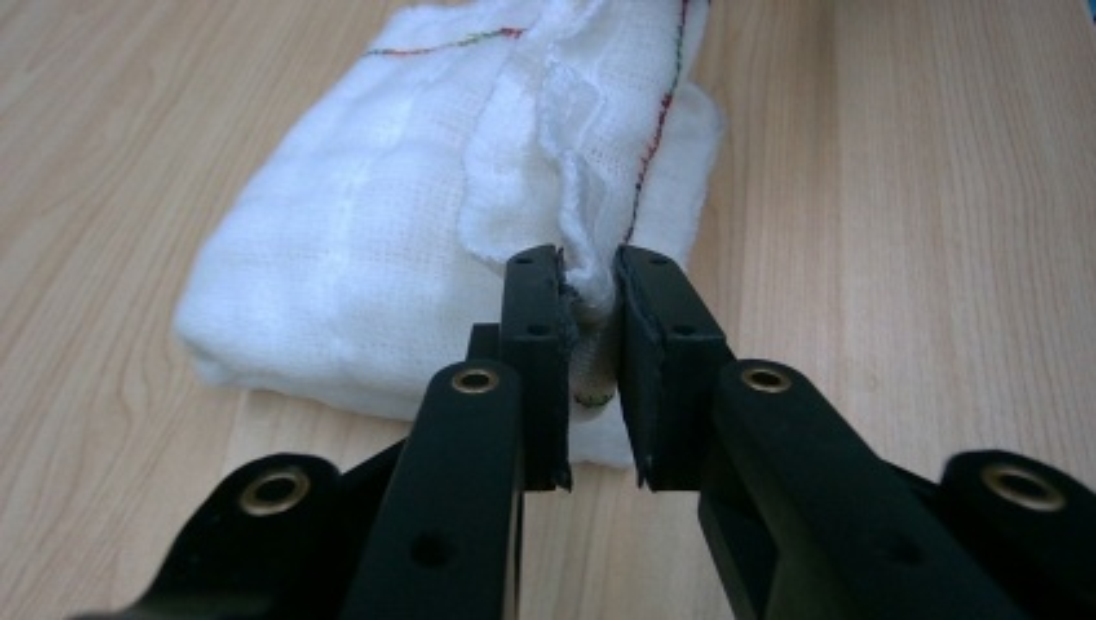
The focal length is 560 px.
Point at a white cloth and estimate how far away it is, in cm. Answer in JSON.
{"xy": [513, 133], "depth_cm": 10.9}
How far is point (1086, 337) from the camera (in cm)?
14.1
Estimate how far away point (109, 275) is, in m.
0.19
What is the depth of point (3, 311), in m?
0.18
